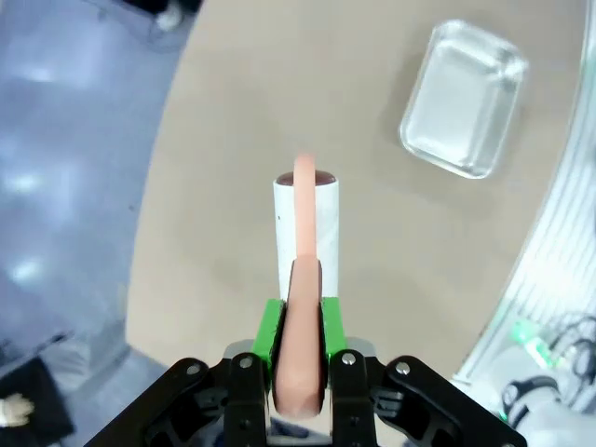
The surface at (299, 322) is how far from the camera? Use cm. Answer in a sentence.
Answer: It's roughly 13.1cm from the lens.
Looking at this photo, what's the depth of the surface at (267, 35)? Use cm. Tell me briefly.
Answer: 44.0cm.
From where this photo was taken, how far away is the surface at (68, 189)? Use cm. Tell me briefly.
Answer: 168.2cm.
Checking: how far is the surface at (321, 381) from my camera right now? Use cm. Answer in a sentence.
Answer: It's about 11.1cm away.
I need to know which is nearer the camera, the surface at (106, 261) or the surface at (240, 237). Tell me briefly.
Answer: Should be the surface at (240, 237).
